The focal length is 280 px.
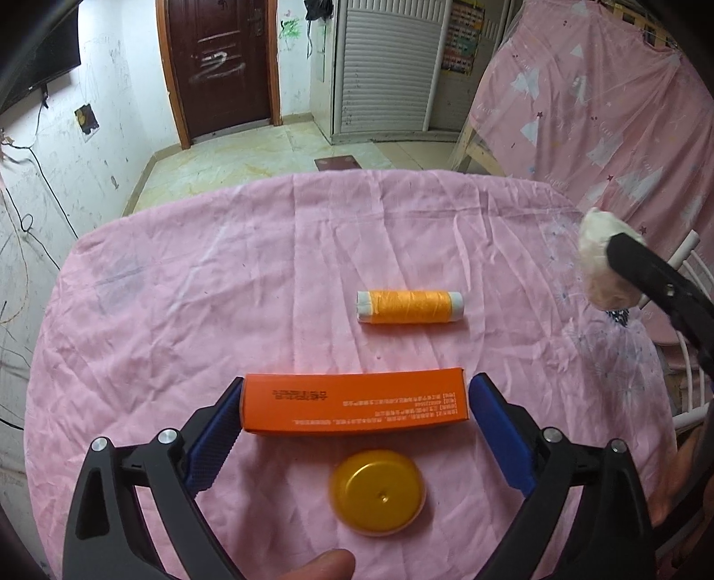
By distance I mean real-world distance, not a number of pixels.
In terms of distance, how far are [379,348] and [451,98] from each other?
91.51 inches

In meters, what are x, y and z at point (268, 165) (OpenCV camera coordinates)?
(-0.582, -0.891, 1.539)

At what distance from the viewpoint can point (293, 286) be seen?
0.504ft

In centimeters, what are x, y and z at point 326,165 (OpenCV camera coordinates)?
(-20.1, -86.2, 154.9)

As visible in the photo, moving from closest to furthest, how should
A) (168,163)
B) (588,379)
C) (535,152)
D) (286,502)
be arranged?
(286,502), (588,379), (535,152), (168,163)

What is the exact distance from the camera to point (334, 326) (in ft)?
0.467

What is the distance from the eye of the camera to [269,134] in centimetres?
180.1

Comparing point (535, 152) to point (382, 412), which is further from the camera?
point (535, 152)

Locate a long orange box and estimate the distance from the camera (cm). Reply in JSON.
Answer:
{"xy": [355, 406], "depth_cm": 9.8}

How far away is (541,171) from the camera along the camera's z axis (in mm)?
989

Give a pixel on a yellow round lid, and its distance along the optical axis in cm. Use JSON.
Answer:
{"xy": [377, 491], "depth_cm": 8.3}

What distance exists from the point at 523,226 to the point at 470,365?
14.5cm

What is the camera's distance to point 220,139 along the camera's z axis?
5.844 ft

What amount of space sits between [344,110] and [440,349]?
1.920m

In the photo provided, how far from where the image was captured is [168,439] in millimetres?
61

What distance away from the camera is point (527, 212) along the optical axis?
8.28 inches

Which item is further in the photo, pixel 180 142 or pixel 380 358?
pixel 180 142

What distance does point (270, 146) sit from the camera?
1693 millimetres

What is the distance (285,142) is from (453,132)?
137.2 cm

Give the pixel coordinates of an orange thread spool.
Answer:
(409, 307)
